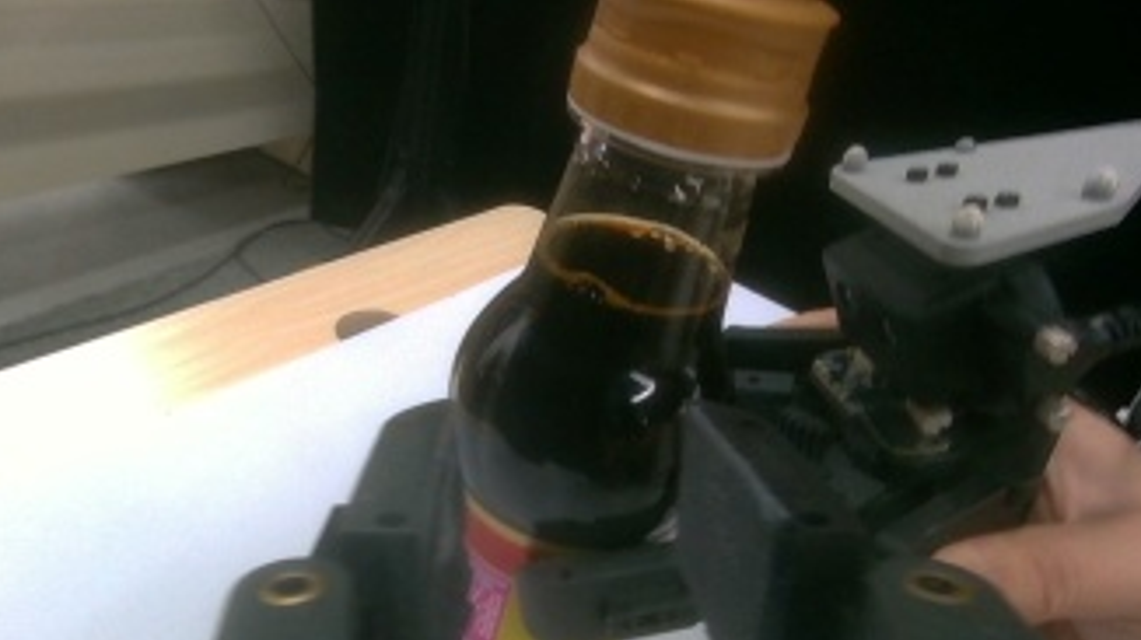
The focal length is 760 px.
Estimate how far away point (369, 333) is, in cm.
45.1
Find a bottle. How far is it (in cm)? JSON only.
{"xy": [586, 351], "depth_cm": 15.0}
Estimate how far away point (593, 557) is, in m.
0.17
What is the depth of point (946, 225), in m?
0.15
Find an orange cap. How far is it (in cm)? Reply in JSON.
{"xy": [694, 64], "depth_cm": 11.6}
